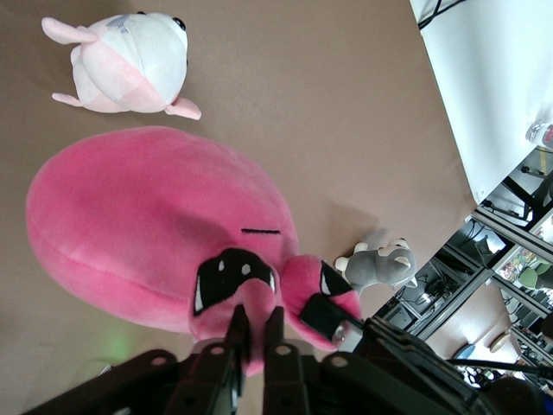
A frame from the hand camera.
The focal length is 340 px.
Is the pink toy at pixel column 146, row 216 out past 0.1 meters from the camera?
Yes
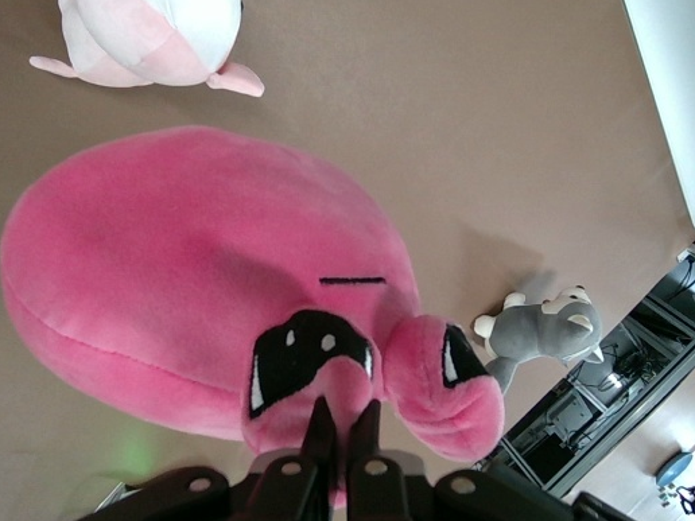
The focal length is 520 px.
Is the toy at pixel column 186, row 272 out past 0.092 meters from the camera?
Yes
